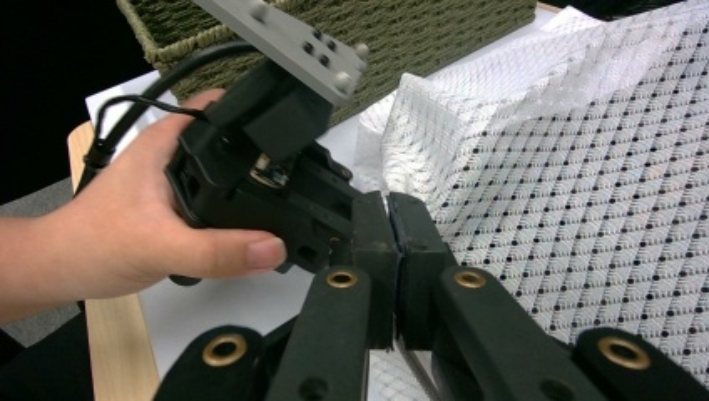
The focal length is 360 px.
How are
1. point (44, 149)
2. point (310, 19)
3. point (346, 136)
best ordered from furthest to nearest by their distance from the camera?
point (44, 149)
point (346, 136)
point (310, 19)

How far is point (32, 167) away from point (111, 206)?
4.357ft

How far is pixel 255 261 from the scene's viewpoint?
0.507ft

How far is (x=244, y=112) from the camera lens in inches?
5.51

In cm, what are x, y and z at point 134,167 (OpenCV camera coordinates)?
(-10.1, -1.5, 16.6)

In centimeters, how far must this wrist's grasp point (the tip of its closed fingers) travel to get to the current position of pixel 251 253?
6.8

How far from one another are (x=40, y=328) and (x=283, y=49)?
1.318 meters

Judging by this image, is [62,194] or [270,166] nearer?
[270,166]

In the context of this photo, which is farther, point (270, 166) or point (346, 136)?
point (346, 136)

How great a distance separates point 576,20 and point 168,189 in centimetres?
41.8

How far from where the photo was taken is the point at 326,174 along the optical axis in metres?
0.194

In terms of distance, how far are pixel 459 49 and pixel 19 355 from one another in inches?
21.14

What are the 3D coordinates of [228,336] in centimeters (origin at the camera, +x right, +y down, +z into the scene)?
(-2.1, 2.2, 5.9)

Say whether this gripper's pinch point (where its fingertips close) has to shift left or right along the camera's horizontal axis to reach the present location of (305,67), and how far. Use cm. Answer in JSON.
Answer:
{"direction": "left", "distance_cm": 2.5}

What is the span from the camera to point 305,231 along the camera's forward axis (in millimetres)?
161

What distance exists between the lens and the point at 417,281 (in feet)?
0.256

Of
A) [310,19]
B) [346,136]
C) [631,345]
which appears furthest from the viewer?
[346,136]

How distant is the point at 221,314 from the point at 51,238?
0.107 metres

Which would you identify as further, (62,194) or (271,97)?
(62,194)

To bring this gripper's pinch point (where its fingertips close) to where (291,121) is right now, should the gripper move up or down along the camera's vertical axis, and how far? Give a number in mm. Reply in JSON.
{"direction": "up", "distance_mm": 37}

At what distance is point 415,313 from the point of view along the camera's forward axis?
8.0 centimetres

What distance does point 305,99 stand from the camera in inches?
5.35

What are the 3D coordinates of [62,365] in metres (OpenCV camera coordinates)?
(-0.268, 0.152, 0.332)

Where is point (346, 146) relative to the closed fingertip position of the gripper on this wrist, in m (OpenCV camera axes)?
(-0.015, -0.054, 0.208)

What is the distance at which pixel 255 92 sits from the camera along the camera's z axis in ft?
0.447

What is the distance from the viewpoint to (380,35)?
0.312 metres

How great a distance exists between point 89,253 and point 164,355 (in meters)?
0.102
